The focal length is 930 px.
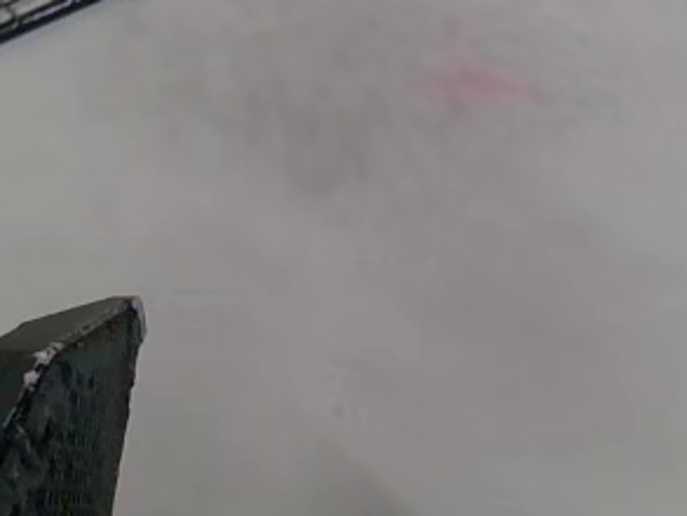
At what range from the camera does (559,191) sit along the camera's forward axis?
0.184 meters

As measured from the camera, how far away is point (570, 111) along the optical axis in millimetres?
199

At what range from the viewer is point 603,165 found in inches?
7.49

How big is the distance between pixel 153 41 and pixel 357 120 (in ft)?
0.158

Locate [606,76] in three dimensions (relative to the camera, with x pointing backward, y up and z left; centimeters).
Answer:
(-20.7, 4.1, -5.8)

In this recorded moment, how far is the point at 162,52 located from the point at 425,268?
75 mm

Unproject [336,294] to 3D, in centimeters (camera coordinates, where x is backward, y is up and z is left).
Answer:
(-16.4, -0.6, 0.1)

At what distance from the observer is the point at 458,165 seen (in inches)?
7.34

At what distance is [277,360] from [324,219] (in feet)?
0.106

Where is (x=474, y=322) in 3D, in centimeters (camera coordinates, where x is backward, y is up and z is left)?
(-16.3, -1.1, -2.3)

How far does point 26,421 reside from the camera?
7.0cm

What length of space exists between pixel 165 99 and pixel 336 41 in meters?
0.041

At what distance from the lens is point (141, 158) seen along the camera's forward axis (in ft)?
0.586

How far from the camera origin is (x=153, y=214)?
0.171m

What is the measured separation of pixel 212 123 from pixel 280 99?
1.6 cm

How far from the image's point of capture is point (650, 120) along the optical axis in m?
0.199

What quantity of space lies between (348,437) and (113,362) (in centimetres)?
6.0

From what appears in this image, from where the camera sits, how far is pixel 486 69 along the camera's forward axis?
0.204 meters
